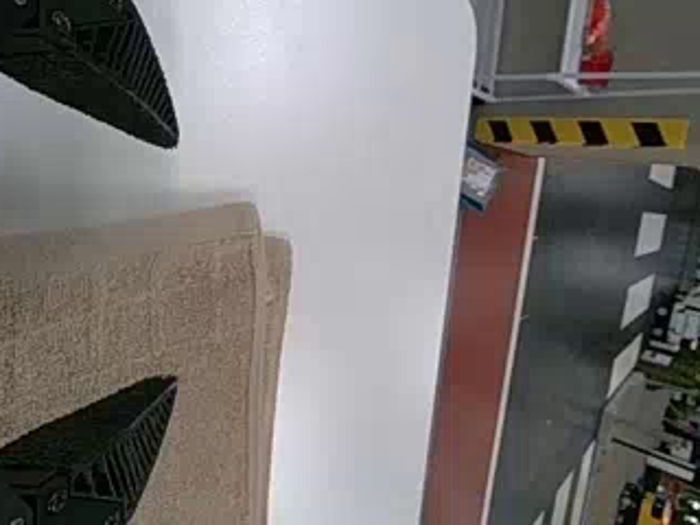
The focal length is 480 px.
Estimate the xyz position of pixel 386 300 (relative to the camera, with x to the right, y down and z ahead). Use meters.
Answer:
(0.030, 0.031, 0.385)

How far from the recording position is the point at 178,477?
26.4 cm

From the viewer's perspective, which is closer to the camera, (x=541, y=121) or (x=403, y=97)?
(x=403, y=97)

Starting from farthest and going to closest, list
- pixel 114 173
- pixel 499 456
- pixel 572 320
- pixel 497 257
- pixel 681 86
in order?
pixel 572 320
pixel 499 456
pixel 497 257
pixel 681 86
pixel 114 173

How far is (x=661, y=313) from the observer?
796.9cm

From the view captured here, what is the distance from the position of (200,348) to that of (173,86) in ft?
0.430

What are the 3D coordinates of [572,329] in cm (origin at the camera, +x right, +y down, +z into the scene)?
(190.4, 57.3, 399.5)

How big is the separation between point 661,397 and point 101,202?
975.5cm

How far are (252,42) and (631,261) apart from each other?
6192 mm

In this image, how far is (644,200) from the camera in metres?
5.411

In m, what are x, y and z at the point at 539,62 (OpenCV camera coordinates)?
(0.748, -0.791, 1.837)

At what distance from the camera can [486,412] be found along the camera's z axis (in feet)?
9.704

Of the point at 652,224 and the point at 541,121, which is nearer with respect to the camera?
the point at 541,121

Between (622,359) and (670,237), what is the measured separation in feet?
8.865

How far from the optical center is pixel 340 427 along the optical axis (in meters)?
0.372

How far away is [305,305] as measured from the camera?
1.041 ft

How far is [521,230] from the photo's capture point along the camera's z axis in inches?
107.33

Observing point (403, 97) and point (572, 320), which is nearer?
point (403, 97)

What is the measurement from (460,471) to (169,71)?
3.196 m

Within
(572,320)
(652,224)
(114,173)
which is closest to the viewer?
(114,173)

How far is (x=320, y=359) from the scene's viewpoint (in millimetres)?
339

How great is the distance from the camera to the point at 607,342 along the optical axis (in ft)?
16.983

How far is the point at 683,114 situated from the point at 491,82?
27.77 inches
